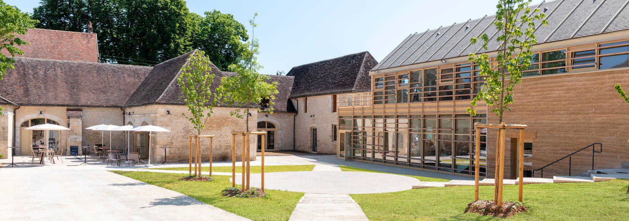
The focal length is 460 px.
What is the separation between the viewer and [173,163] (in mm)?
24777

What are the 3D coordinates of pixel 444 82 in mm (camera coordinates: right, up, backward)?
(6043, 1314, -21476)

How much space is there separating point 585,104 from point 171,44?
112ft

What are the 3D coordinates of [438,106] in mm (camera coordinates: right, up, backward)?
(5730, 180, -21414)

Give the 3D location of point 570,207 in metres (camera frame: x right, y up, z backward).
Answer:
(4.77, -1.81, -8.57)

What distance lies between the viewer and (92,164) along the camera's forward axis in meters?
23.4

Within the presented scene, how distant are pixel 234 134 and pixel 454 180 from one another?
7014 mm

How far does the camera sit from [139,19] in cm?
4079

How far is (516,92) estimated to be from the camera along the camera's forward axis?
59.2 ft

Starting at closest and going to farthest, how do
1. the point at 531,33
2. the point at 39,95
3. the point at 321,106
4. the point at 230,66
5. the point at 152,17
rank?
1. the point at 531,33
2. the point at 230,66
3. the point at 39,95
4. the point at 321,106
5. the point at 152,17

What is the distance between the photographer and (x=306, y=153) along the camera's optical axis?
34.7 m

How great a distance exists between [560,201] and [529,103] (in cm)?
927

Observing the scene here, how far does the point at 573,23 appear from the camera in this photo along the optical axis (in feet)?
58.2

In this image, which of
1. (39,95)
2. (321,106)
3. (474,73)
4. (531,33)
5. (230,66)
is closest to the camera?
(531,33)

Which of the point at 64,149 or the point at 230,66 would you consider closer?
the point at 230,66

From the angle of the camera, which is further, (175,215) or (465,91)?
(465,91)

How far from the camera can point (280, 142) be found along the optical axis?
1471 inches

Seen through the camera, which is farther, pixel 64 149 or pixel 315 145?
pixel 315 145

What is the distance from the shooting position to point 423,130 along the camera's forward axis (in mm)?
22355

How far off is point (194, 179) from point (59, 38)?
2651cm

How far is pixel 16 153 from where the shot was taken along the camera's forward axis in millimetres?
27761

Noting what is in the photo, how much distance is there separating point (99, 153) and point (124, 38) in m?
18.0

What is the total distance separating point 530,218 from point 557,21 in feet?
44.1
